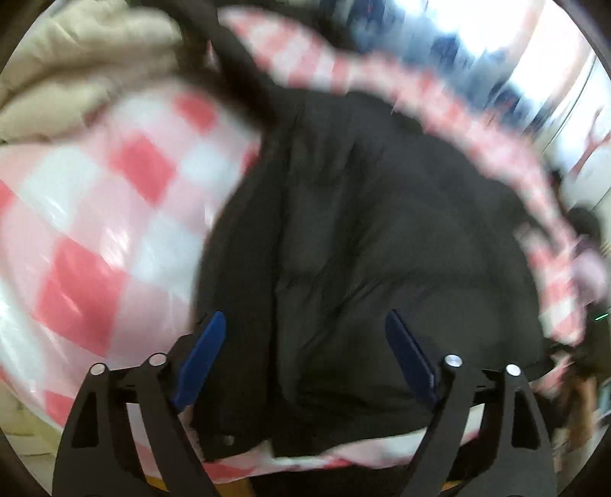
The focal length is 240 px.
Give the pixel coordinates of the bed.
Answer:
(94, 237)

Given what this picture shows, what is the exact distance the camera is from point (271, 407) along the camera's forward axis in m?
0.151

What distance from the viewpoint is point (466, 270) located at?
21.6cm

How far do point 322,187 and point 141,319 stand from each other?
19.5 cm

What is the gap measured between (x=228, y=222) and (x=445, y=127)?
0.835m

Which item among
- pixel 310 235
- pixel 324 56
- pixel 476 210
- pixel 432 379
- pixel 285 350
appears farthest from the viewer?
pixel 324 56

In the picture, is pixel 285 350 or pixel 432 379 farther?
pixel 285 350

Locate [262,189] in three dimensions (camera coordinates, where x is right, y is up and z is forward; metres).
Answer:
(-0.038, 0.057, 0.212)

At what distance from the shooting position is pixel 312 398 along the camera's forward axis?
0.496 ft

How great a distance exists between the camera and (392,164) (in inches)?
10.02

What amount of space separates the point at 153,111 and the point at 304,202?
187 mm

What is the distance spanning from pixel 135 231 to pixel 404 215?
0.806 ft

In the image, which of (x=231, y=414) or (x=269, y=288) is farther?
(x=269, y=288)

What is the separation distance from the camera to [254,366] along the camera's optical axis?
15.6cm

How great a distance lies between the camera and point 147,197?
6.41 inches

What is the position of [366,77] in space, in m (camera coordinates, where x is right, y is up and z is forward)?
(0.214, 0.599, 0.626)

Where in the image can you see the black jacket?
(363, 249)

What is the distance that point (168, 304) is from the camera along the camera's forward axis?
0.150m

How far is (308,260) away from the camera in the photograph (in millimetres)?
195
